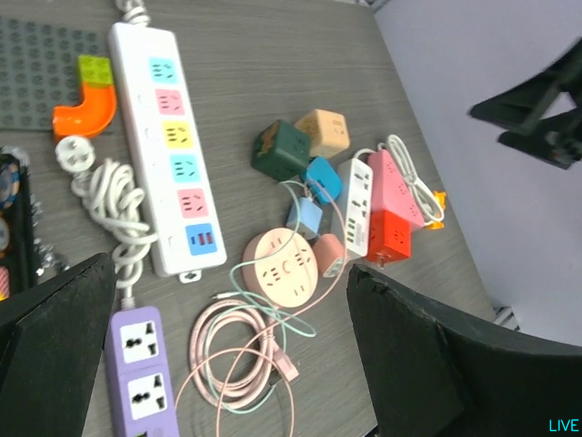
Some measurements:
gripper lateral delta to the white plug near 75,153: 15.3 centimeters left
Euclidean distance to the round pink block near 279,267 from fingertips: 34.5 centimeters
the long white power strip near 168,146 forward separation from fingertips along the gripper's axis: 27.1 centimeters
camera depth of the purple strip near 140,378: 36.3 centimeters
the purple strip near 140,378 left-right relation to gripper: Left
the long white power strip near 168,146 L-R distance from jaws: 7.7 centimeters left
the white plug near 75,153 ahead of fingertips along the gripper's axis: 20.8 centimeters
